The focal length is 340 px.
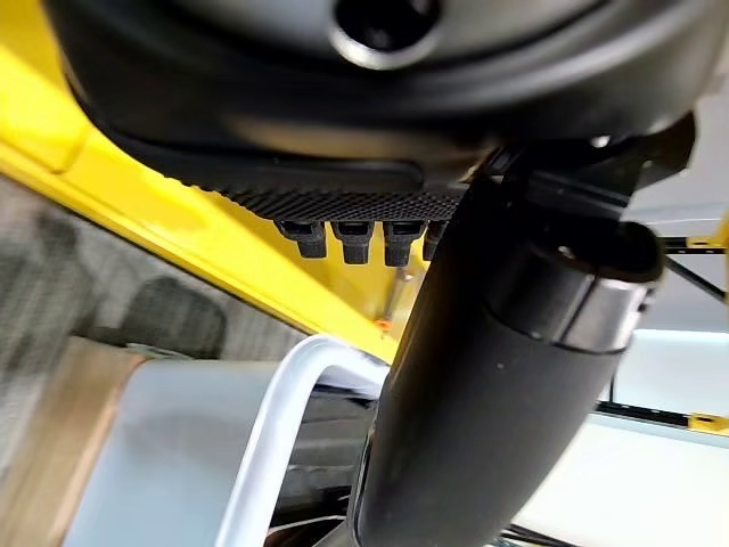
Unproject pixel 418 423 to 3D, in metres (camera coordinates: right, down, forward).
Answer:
(0.008, 0.030, 0.076)

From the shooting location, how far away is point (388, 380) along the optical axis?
9.1 cm

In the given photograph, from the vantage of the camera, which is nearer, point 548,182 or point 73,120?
point 548,182

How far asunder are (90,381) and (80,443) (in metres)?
0.087

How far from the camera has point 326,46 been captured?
0.143 ft

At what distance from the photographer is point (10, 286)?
0.476 m

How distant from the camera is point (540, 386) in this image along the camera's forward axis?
64mm

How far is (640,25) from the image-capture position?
0.035 meters

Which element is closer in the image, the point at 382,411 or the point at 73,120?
the point at 382,411

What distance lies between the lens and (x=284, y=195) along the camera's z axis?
0.262 feet

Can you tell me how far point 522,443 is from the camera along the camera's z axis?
0.071 m

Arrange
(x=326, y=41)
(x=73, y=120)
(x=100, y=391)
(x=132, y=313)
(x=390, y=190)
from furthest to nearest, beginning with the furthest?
(x=132, y=313) → (x=100, y=391) → (x=73, y=120) → (x=390, y=190) → (x=326, y=41)

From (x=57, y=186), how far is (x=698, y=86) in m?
0.528

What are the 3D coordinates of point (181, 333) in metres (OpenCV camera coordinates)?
(-0.399, 0.093, 0.691)

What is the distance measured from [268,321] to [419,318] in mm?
868

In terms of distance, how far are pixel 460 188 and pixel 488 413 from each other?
4.8 centimetres

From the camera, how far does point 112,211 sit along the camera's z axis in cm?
43.1

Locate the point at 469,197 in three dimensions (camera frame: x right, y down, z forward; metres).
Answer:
(0.016, -0.017, 0.064)

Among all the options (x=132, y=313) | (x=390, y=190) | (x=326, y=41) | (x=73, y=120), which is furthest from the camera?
(x=132, y=313)

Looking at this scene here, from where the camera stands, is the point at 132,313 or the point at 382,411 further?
the point at 132,313

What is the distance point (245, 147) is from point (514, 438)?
75 mm

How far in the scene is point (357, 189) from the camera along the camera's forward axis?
2.75 inches

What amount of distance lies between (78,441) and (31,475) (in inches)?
4.07
